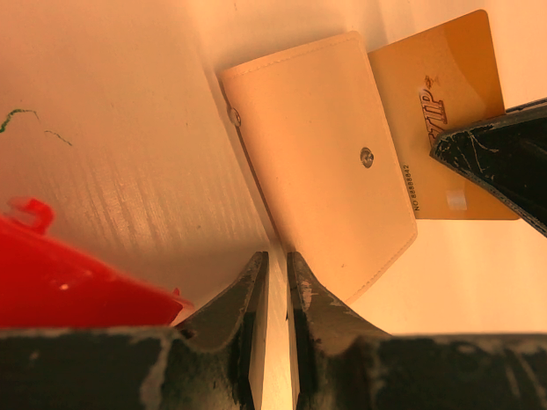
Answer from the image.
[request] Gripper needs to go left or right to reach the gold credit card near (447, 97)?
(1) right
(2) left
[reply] 1
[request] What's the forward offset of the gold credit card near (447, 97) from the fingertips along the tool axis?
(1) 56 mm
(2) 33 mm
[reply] 1
